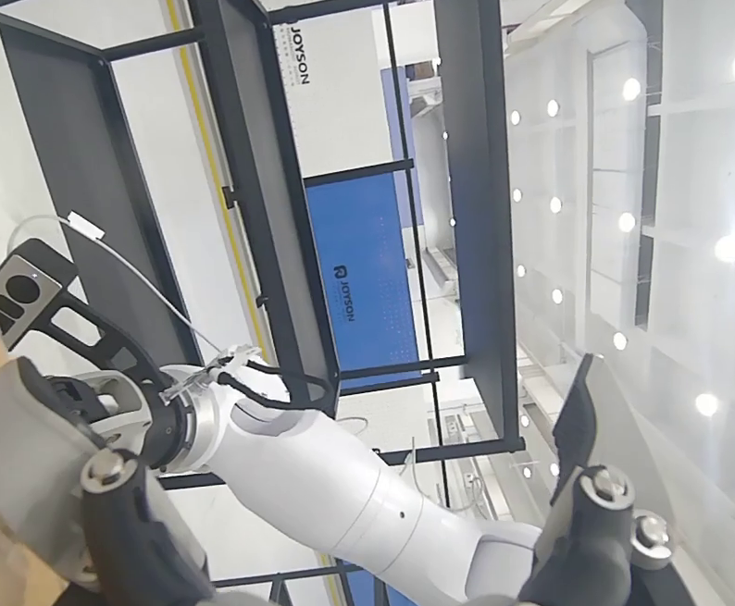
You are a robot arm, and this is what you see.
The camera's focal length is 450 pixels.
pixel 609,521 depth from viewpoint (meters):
0.07
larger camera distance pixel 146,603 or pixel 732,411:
pixel 732,411
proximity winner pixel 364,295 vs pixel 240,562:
pixel 240,562
